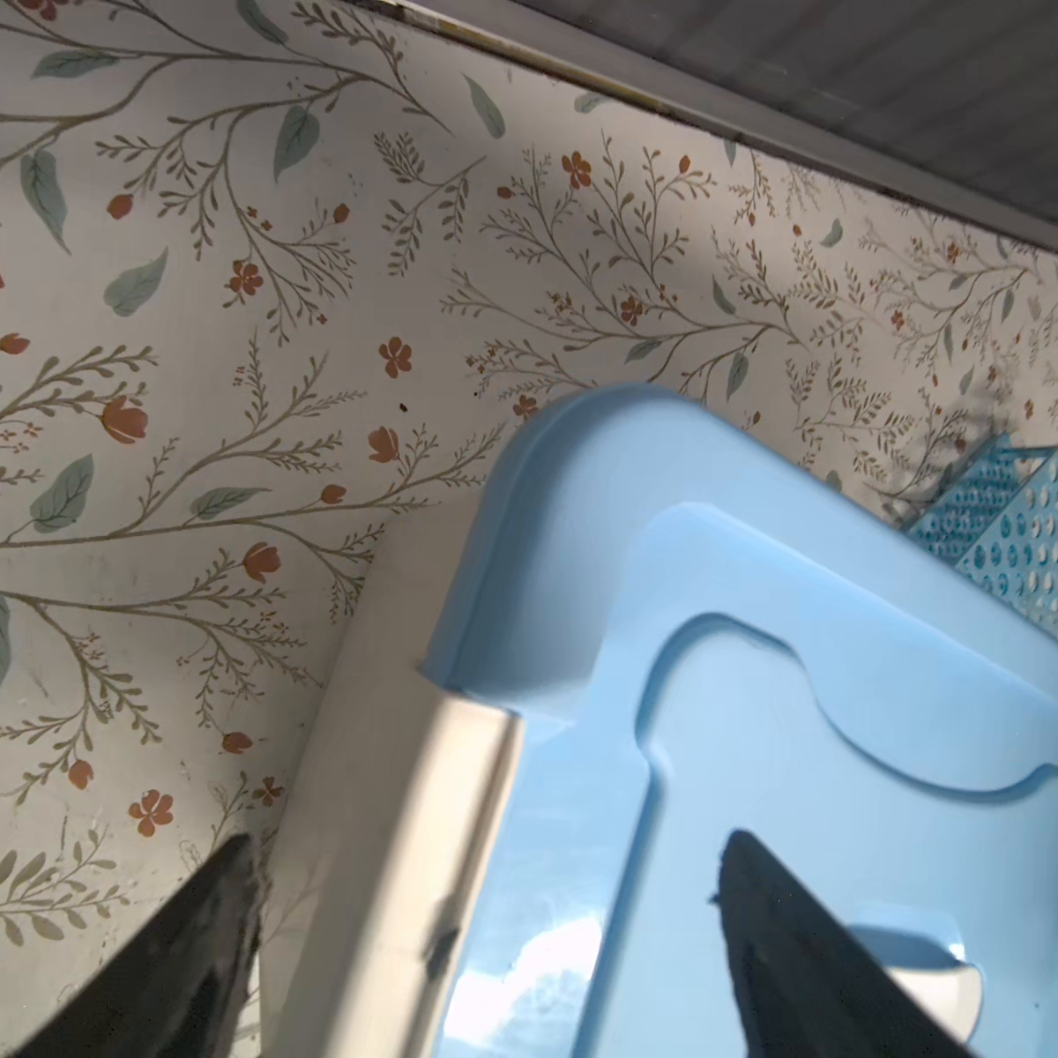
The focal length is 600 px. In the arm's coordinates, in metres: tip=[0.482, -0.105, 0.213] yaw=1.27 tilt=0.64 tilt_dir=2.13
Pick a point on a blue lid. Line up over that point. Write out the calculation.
Blue lid: pixel (748, 666)
Spot straight below the gripper: (442, 826)
Error right in the picture ≈ 0.077 m
Error up in the picture ≈ 0.021 m
Picture right, in the arm's axes = (cos(yaw), sin(yaw)) = (cos(1.27), sin(1.27)) = (0.296, 0.955)
Picture up, in the arm's axes = (-sin(yaw), cos(yaw)) = (-0.955, 0.296)
Move = error right × picture right + error up × picture up = 0.077 × (0.296, 0.955) + 0.021 × (-0.955, 0.296) = (0.003, 0.080) m
Goal = tip + move = (0.482, -0.105) + (0.003, 0.080) = (0.485, -0.025) m
Length of the move = √(0.003² + 0.080²) = 0.080 m
Lined up before moving (within 0.02 m)? 0.080 ≥ 0.02, so no
